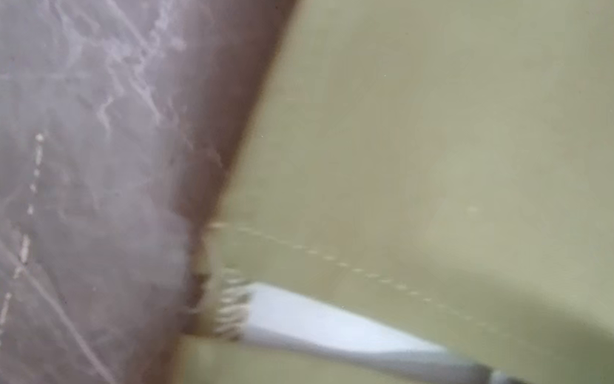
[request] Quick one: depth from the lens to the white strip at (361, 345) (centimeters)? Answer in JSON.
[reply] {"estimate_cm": 10.9}
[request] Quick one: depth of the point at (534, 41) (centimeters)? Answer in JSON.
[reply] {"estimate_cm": 11.7}
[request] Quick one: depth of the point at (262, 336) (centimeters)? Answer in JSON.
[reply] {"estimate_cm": 10.0}
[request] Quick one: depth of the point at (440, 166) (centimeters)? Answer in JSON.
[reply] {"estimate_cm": 10.9}
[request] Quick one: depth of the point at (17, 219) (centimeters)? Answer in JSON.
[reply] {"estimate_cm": 7.7}
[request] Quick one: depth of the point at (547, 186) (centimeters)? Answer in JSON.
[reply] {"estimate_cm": 12.0}
